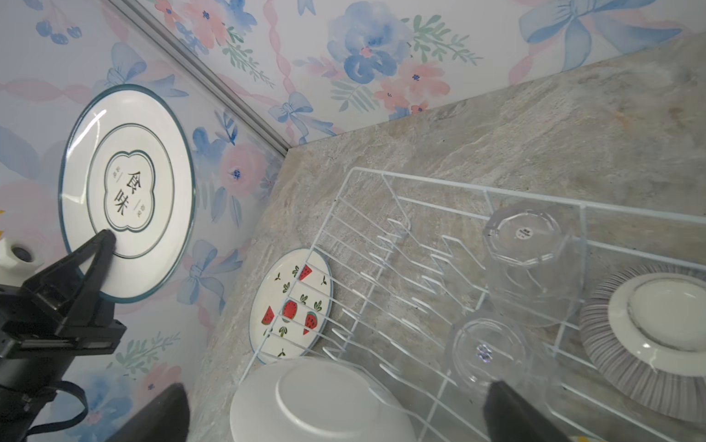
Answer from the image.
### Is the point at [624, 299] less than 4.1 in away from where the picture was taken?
no

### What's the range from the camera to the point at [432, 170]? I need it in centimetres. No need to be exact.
I'd estimate 53 cm.

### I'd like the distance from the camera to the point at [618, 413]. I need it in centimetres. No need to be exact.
That's 28 cm.

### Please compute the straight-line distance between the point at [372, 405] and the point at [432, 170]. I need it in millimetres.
roughly 349 mm

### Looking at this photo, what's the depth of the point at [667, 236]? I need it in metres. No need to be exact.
Looks like 0.32 m.

